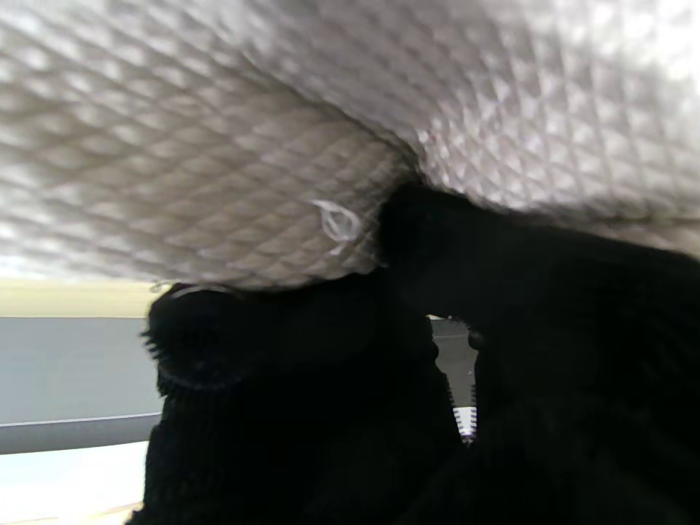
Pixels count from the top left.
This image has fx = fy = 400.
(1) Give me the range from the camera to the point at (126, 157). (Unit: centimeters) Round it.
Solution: 7 centimeters
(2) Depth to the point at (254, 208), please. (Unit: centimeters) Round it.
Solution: 7 centimeters
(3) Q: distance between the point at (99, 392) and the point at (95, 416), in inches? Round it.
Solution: 1 inch
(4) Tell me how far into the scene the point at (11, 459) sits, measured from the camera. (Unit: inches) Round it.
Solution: 16 inches
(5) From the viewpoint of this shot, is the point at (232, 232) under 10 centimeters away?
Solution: yep
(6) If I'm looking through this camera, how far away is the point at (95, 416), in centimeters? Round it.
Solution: 45 centimeters
